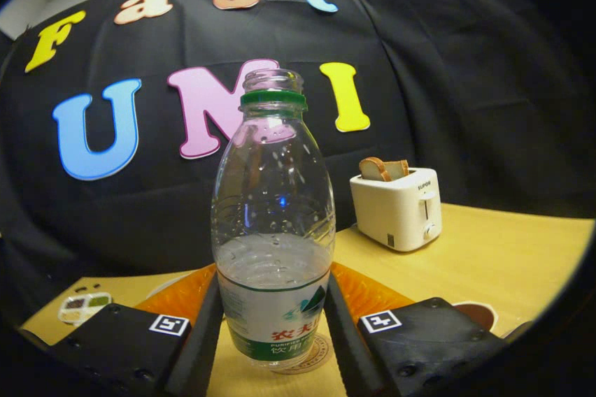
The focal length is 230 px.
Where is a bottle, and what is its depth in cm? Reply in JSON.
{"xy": [273, 216], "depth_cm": 9.3}
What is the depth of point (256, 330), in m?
0.091
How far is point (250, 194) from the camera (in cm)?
9.4
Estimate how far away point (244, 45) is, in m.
0.642
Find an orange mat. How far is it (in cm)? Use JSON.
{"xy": [364, 293], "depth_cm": 9.3}
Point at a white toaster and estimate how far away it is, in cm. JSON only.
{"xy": [399, 209], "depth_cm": 36.3}
